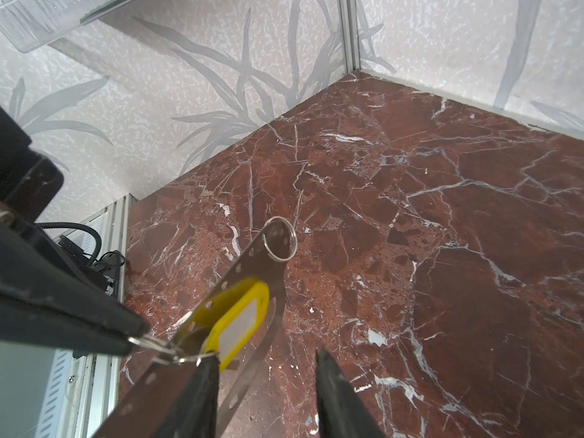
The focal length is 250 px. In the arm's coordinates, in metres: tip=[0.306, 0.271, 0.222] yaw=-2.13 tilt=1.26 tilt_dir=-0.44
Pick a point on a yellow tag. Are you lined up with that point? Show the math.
Yellow tag: at (230, 345)
Going straight down, the gripper lands at: (337, 430)
Error right in the image ≈ -0.016 m
Error up in the image ≈ 0.009 m
Image right, in the arm's axes = (cos(yaw), sin(yaw)) = (cos(-2.13), sin(-2.13)) = (-0.531, -0.848)
Image up, in the arm's axes = (-sin(yaw), cos(yaw)) = (0.848, -0.531)
Move = error right * image right + error up * image up = -0.016 * (-0.531, -0.848) + 0.009 * (0.848, -0.531) = (0.016, 0.009) m
Goal = tip + move = (0.306, 0.271) + (0.016, 0.009) = (0.322, 0.280) m
Distance to move = sqrt(0.016^2 + 0.009^2) = 0.018 m
Lined up (within 0.02 m)? 0.018 < 0.02, so yes
